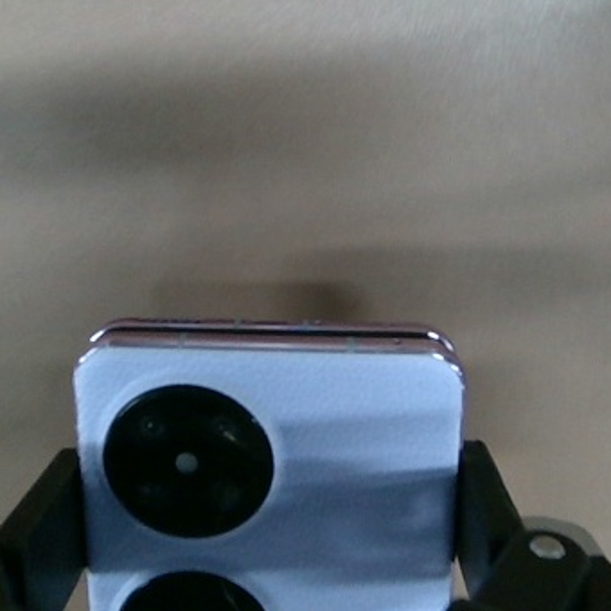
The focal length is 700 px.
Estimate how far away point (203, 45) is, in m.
0.178
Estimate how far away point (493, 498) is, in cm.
12.6
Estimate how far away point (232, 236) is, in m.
0.189
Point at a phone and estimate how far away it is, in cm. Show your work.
Pixel: (270, 453)
Endpoints: (83, 480), (455, 480)
Size in pixels = 455 - 83 = 372 px
Real size ~ 7.3 cm
Depth = focal length * real size / size in pixels = 700 * 7.3 / 372 = 13.7 cm
